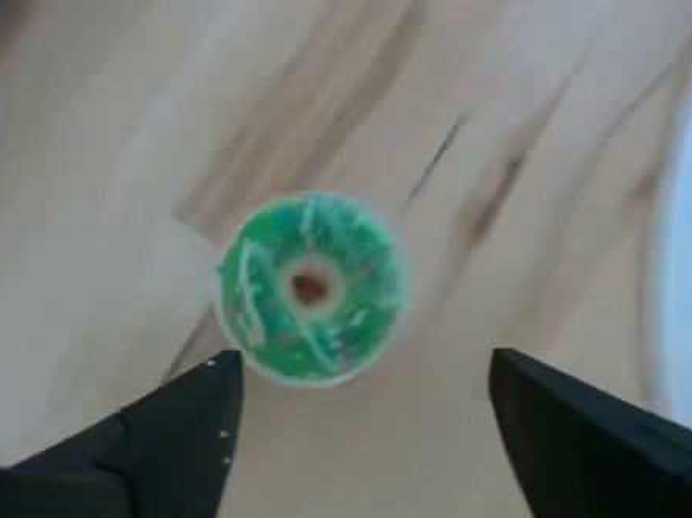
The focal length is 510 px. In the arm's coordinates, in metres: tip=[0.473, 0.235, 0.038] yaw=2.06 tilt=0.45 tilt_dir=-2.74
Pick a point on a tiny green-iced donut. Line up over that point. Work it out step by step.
Tiny green-iced donut: pixel (309, 288)
Going straight down, the gripper lands at: (363, 370)
Error right in the picture: about -0.013 m
Error up in the picture: about 0.020 m
Picture right, in the arm's axes = (cos(yaw), sin(yaw)) = (cos(2.06), sin(2.06)) = (-0.470, 0.883)
Picture up, in the arm's axes = (-sin(yaw), cos(yaw)) = (-0.883, -0.470)
Move = error right * picture right + error up * picture up = -0.013 * (-0.470, 0.883) + 0.020 * (-0.883, -0.470) = (-0.012, -0.021) m
Goal = tip + move = (0.473, 0.235) + (-0.012, -0.021) = (0.461, 0.214) m
Length of the move = sqrt((-0.012)^2 + (-0.021)^2) = 0.024 m
Already lined up (within 0.02 m)? 0.024 >= 0.02, so no
